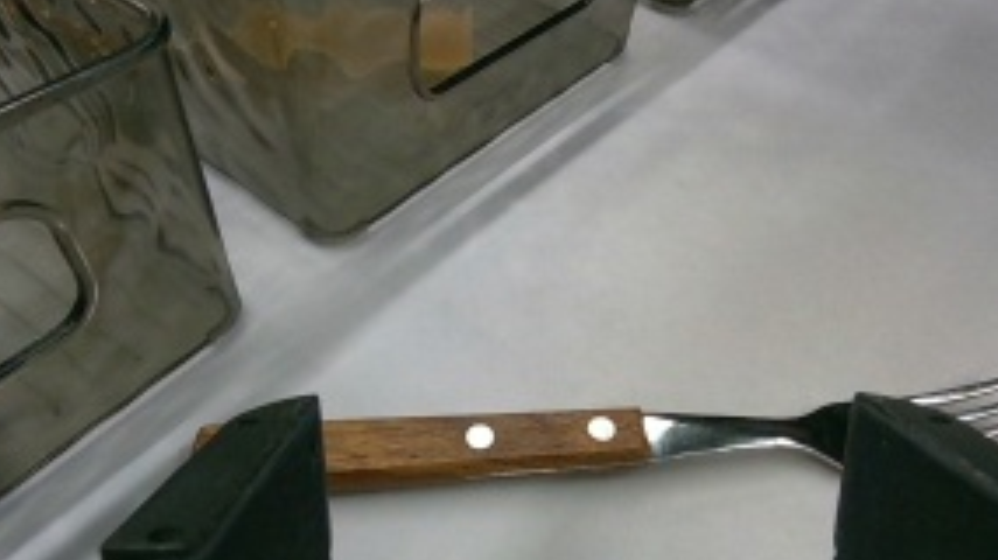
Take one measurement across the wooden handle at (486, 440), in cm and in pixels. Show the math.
Physical size ≈ 1.4 cm
Opposite edges: (485, 413), (488, 476)
Size in the image = √((488 − 485)² + (476 − 413)²) = 63 px
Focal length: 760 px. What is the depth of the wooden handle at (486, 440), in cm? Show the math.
Depth = focal length × physical size ÷ size in the image = 760 × 1.4 ÷ 63 = 16.9 cm
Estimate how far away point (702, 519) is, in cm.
17.2
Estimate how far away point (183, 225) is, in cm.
15.8
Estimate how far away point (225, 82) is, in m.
0.186
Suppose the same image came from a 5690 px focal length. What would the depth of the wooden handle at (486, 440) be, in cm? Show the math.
Depth = focal length × physical size ÷ size in the image = 5690 × 1.4 ÷ 63 = 126.4 cm
